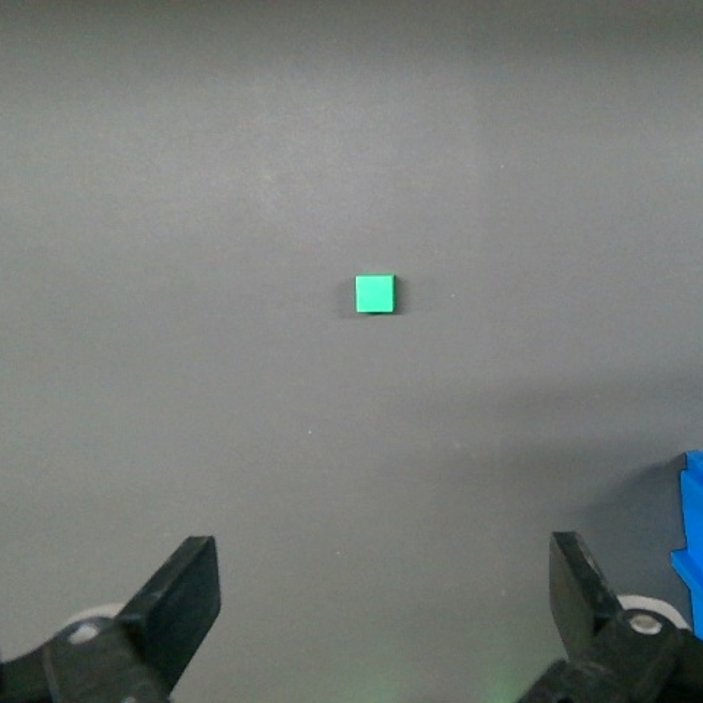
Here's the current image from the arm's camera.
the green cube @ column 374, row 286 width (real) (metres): 0.037
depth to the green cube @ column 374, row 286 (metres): 0.551
